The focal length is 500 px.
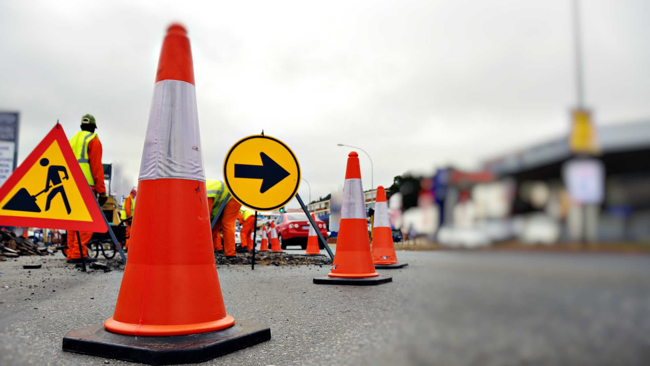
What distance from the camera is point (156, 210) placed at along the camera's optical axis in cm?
316

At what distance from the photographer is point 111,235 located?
6859 mm

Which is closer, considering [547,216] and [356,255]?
[547,216]

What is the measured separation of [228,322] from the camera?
3164 mm

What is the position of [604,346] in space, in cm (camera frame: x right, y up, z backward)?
(57, -33, -103)

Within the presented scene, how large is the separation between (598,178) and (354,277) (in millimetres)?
5913

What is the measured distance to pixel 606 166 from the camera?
75 centimetres

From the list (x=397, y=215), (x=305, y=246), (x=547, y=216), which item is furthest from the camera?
(x=305, y=246)

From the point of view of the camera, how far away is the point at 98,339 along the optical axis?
2.82 metres

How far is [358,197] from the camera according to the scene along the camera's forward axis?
22.7 ft

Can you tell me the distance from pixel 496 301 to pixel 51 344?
9.46 ft

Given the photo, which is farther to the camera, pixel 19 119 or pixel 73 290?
pixel 19 119

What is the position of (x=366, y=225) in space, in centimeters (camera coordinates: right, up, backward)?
(56, -57, -679)

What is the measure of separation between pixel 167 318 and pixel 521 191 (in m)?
2.53

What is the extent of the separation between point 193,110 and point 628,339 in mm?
2858

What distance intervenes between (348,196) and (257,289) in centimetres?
184

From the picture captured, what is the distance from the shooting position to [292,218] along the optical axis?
67.6ft

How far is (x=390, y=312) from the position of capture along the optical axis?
1890 mm

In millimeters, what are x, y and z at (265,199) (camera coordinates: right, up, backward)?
(-754, -213, -6402)

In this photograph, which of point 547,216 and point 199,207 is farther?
point 199,207

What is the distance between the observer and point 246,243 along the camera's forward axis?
696 inches

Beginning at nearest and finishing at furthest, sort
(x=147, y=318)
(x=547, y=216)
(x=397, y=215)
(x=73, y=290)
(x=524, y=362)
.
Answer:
1. (x=547, y=216)
2. (x=524, y=362)
3. (x=397, y=215)
4. (x=147, y=318)
5. (x=73, y=290)

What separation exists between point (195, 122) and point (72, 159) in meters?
3.00
